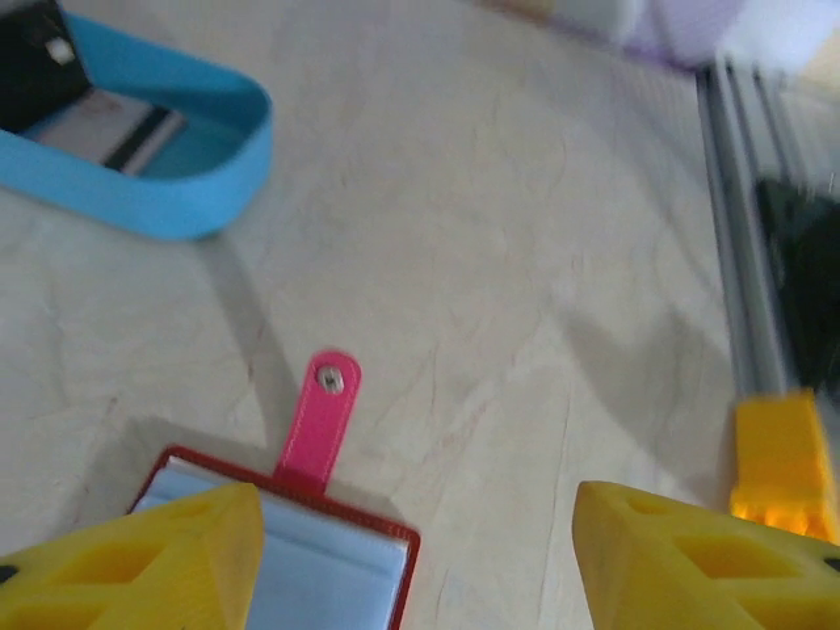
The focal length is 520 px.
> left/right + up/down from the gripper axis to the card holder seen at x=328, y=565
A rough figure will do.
Move 3 centimetres to the left and 8 centimetres down.
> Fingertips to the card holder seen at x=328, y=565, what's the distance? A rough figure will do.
That's about 11 centimetres.
